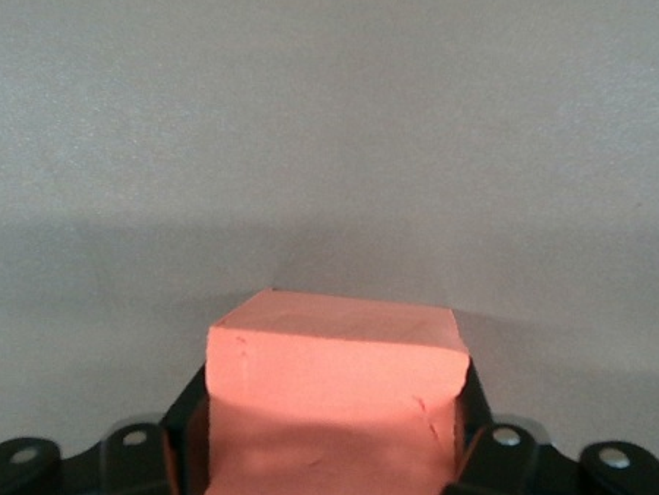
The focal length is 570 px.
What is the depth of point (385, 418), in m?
0.130
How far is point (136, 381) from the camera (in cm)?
18.9
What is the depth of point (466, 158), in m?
0.182
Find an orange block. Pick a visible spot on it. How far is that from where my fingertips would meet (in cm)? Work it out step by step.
Where the fingertips would meet: pixel (338, 404), depth ≈ 16.4 cm
Orange block: pixel (334, 391), depth ≈ 13.0 cm
Ahead = object depth - fingertip depth = 13.0 - 16.4 = -3.4 cm
Right of the fingertips ≈ 0.1 cm
Down from the fingertips ≈ -1.6 cm
Distance = √(ahead² + right² + down²) = √((-3.4)² + 0.1² + (-1.6)²) = 3.8 cm
